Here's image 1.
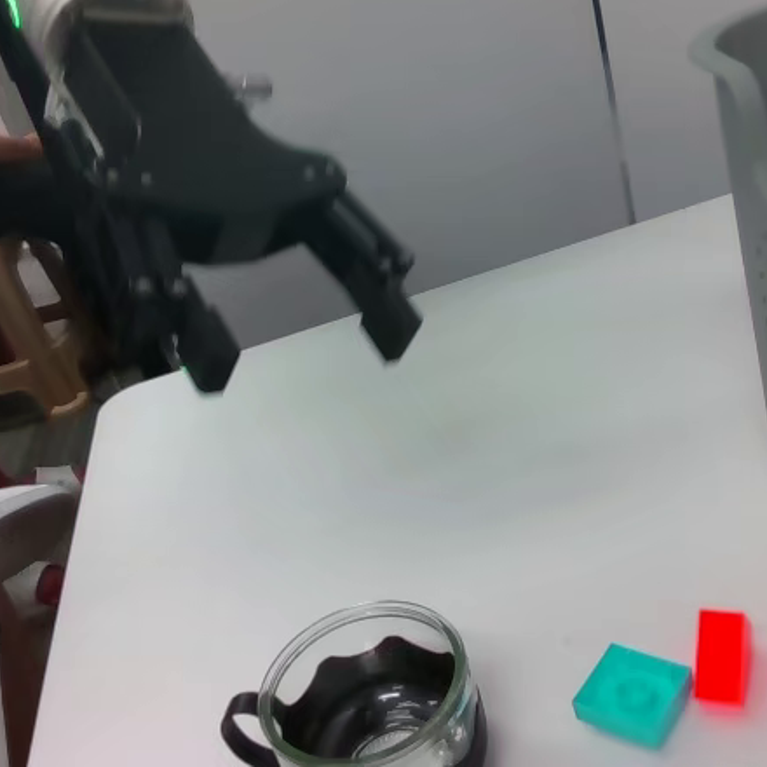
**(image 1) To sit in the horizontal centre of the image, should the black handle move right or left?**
right

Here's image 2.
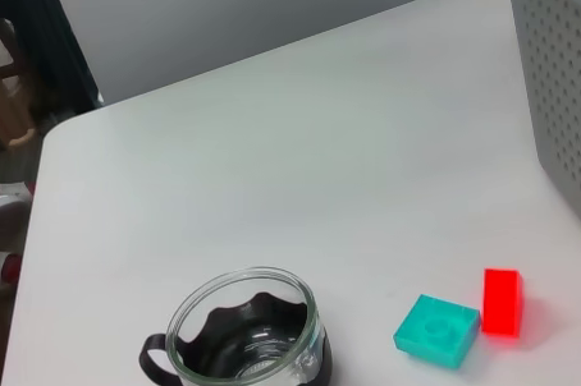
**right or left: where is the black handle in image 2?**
left

